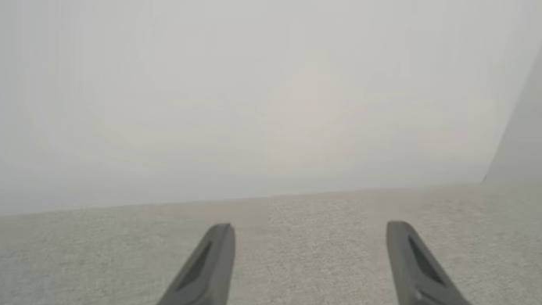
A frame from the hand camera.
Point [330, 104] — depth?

21.2 in.

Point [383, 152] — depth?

23.9 in.

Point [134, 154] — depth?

19.4 in.

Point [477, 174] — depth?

27.4 in.

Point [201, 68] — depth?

18.4 in.

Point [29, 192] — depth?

18.9 in.

